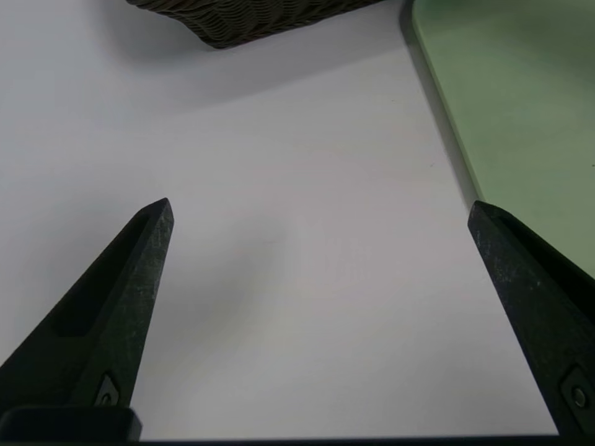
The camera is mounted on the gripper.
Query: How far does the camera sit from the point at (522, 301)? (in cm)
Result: Roughly 9.7 cm
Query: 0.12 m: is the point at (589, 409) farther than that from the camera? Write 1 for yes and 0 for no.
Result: 0
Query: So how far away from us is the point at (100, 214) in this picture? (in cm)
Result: Roughly 31.8 cm
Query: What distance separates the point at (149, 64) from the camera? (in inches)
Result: Roughly 13.7 in
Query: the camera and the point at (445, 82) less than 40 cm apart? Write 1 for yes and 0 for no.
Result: 1
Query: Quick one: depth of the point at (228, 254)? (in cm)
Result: Roughly 30.0 cm
